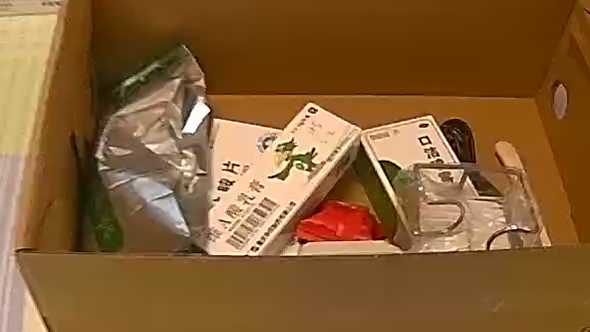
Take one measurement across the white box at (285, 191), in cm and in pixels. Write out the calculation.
Physical size ~ 4.1 cm
Opposite edges: (251, 164), (308, 210)
Size in pixels = sqrt((308 - 251)**2 + (210 - 164)**2) = 73 px
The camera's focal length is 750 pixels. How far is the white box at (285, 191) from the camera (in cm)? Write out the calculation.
Distance from the camera = focal length * physical size / size in pixels = 750 * 4.1 / 73 = 42.1 cm
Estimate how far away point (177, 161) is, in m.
0.43
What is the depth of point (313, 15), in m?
0.46
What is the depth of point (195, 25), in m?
0.46
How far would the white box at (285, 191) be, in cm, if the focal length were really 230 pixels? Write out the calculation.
Distance from the camera = focal length * physical size / size in pixels = 230 * 4.1 / 73 = 12.9 cm
